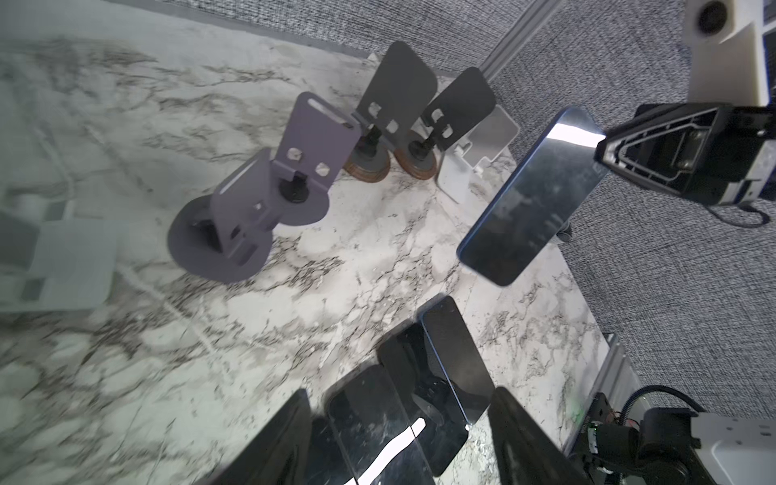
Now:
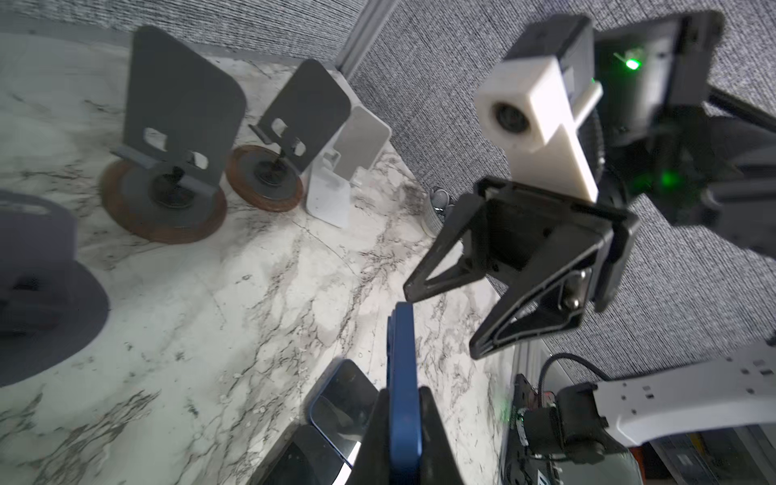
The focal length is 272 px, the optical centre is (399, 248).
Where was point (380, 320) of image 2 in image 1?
[477, 283]
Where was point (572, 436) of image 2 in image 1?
[651, 445]
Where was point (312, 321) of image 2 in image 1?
[429, 261]
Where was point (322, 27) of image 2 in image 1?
[470, 46]
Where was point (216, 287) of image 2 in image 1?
[377, 214]
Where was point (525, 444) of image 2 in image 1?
[594, 451]
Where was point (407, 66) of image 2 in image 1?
[539, 82]
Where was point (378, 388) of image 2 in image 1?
[469, 331]
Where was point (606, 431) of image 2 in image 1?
[696, 452]
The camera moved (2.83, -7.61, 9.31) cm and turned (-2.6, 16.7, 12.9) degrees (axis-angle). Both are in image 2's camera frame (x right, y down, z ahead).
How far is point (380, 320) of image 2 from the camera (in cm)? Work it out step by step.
Match in image 1: (477, 283)
Lens distortion: small
Corrected for the turn = (477, 283) rotated by (2.6, -16.7, -12.9) degrees = (400, 261)
Parallax in y = 261 − 320 = -59 px
Pixels from centre = 261 − 248 = 13 px
Depth = (focal length × move down − pixels from centre × move ahead) ÷ parallax = (272 × (-7.61) − 13 × 9.31) ÷ (-59) = (-2069.92 − 121.03) ÷ (-59) = -2190.95 ÷ (-59) = 37.1 cm
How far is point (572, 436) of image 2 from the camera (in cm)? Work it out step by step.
Match in image 1: (651, 445)
Lens distortion: small, but non-square pixels can throw off triangulation
Estimated depth ≈ 38.3 cm
